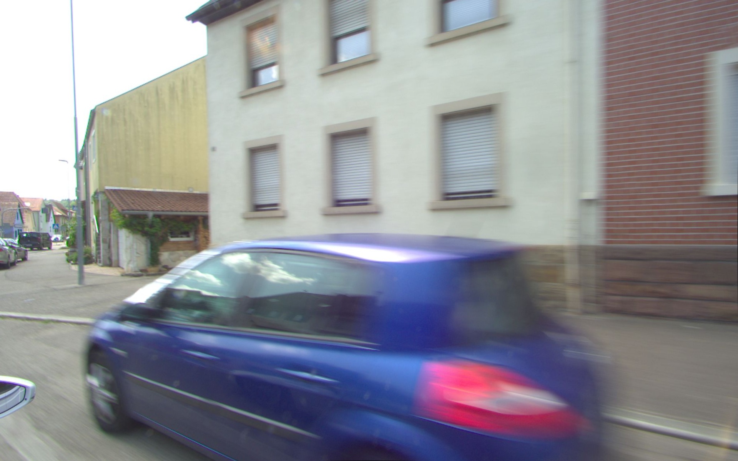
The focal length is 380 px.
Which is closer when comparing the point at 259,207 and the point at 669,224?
the point at 669,224

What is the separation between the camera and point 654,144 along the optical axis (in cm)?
537

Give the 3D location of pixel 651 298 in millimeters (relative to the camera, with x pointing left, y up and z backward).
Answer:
(-4044, -838, -5418)

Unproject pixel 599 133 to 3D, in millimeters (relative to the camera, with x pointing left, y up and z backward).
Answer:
(-3478, 1519, -5710)

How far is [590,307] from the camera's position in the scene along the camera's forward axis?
18.8ft

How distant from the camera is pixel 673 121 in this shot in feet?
17.3

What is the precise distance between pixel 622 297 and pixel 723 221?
1525 mm

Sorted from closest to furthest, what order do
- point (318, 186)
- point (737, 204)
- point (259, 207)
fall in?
point (737, 204), point (318, 186), point (259, 207)

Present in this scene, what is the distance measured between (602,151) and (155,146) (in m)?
18.9

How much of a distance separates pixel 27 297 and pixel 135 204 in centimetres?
541

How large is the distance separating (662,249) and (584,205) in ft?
3.76

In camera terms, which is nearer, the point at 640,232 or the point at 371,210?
the point at 640,232

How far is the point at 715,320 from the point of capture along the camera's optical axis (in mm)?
5048

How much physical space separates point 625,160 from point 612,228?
3.14ft

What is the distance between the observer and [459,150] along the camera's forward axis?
6.91 metres

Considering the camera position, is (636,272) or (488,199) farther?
(488,199)

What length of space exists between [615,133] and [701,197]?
136 centimetres

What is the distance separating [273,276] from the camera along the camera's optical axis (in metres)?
2.18

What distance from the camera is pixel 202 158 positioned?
64.2 feet

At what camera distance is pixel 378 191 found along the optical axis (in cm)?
761

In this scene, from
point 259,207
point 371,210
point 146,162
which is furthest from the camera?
point 146,162

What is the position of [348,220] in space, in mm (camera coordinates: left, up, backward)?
(437, 345, -7992)

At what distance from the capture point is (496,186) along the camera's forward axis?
6.59m
